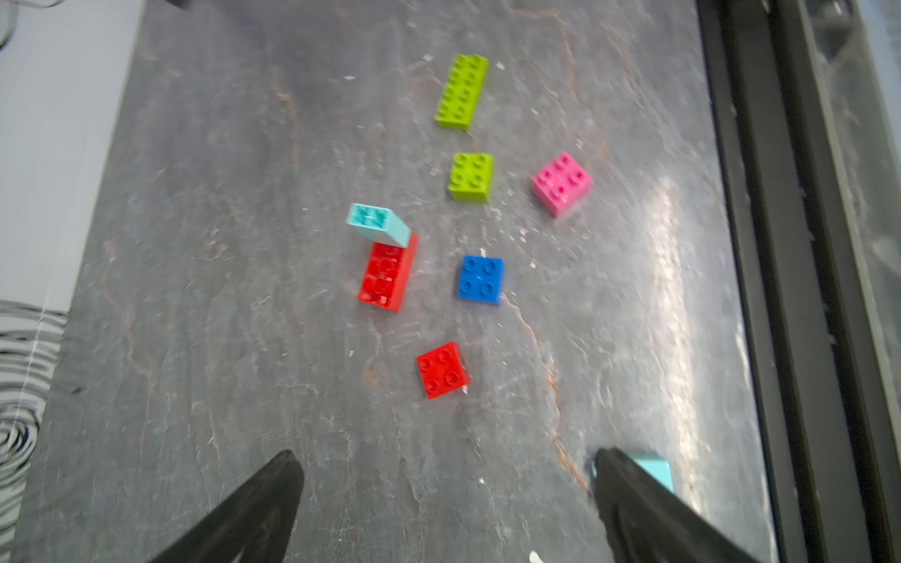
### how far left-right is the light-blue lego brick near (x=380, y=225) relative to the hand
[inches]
2 in left.

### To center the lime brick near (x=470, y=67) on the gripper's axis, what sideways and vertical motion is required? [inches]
1 in right, 5 in up.

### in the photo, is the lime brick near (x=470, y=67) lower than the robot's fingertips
Nope.

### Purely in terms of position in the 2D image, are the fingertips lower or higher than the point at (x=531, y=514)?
Higher.

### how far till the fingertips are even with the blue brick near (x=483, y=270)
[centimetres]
16 cm.

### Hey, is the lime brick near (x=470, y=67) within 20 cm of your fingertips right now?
Nope.

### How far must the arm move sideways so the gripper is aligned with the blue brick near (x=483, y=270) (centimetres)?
3 cm right.

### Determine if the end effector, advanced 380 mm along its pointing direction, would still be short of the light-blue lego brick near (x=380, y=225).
Nope.

